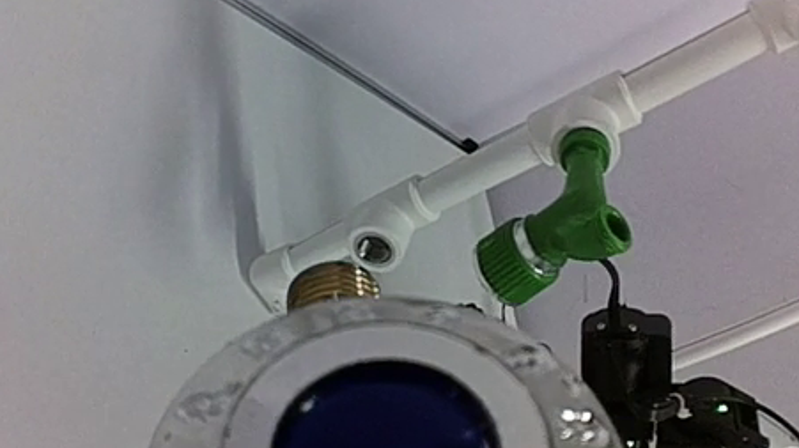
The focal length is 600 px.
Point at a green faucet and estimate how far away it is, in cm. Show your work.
Position in the image: (523, 255)
Endpoints: (478, 252), (604, 187)
Size in pixels = √((604 - 478)² + (252 - 187)²) = 142 px
Real size ≈ 6.7 cm
Distance = focal length × real size / size in pixels = 600 × 6.7 / 142 = 28.3 cm
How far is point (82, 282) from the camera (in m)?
0.35
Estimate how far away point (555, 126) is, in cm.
31.9
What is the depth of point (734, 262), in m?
0.73
